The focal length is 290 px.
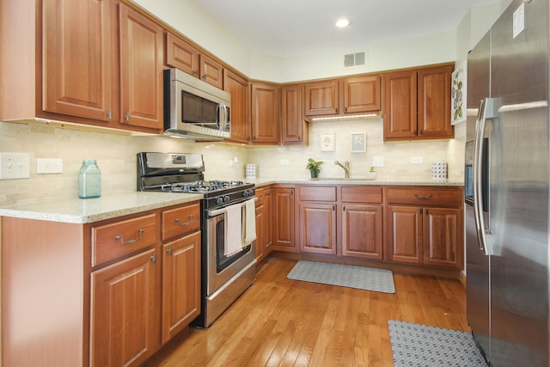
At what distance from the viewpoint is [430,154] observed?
3.39 m

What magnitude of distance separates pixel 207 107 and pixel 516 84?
2.07 metres

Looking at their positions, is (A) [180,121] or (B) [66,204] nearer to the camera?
(B) [66,204]

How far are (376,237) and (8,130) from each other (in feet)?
9.88

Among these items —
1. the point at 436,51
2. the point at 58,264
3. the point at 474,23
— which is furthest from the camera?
the point at 436,51

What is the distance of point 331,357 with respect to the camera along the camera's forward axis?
169 centimetres

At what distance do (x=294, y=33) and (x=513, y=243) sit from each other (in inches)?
107

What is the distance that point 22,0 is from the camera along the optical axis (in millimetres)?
1347

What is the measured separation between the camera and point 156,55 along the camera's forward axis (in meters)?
2.05

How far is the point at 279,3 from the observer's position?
2.50 m

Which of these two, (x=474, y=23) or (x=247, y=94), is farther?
(x=247, y=94)

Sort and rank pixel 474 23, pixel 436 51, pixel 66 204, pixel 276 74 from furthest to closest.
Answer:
pixel 276 74, pixel 436 51, pixel 474 23, pixel 66 204

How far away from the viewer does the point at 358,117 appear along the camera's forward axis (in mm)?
3553

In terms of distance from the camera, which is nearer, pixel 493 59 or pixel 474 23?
pixel 493 59

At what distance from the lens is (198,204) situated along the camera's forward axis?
1946 millimetres

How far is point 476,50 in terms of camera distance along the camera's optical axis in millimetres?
1655

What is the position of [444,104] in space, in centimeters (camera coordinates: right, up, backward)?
(177, 82, -306)

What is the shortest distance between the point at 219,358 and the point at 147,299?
1.83 ft

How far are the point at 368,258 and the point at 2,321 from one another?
288 centimetres

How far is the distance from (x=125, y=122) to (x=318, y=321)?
1.85 metres

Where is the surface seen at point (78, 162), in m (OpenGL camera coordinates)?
(-1.20, 0.13, -1.80)

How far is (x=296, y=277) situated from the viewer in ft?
9.57

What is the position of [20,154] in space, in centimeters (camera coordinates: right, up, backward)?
(-130, 15, -150)
